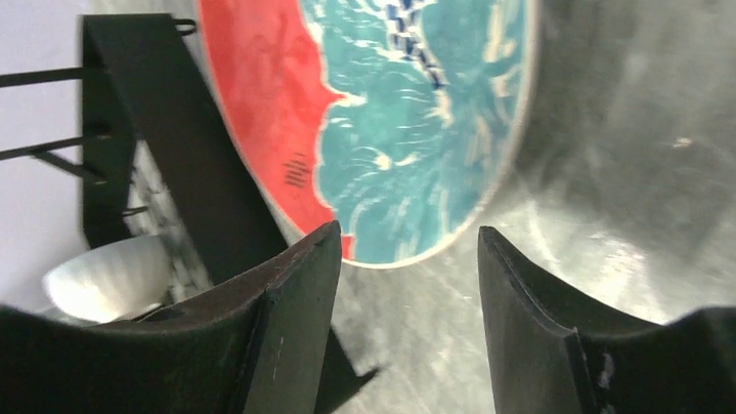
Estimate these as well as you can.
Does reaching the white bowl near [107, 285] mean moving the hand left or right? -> Left
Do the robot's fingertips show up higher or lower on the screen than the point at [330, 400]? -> Higher
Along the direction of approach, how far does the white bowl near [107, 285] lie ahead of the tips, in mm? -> 115 millimeters
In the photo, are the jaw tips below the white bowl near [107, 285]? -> No
